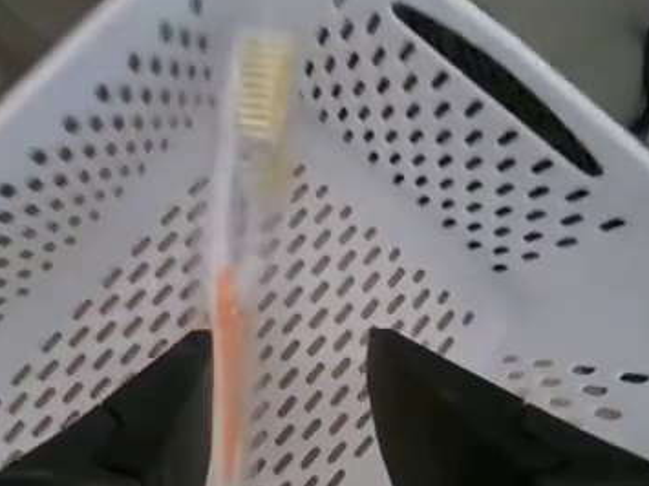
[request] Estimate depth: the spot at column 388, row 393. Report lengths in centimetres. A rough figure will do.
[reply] 10 centimetres
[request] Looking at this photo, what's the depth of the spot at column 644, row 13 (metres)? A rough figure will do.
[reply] 1.30 metres
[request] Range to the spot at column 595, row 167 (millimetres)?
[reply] 151 millimetres
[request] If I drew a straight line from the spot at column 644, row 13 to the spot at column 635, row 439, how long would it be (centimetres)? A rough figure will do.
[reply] 138 centimetres
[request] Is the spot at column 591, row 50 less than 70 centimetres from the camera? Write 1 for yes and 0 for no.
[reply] 0
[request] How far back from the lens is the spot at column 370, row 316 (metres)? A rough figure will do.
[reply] 0.20 metres
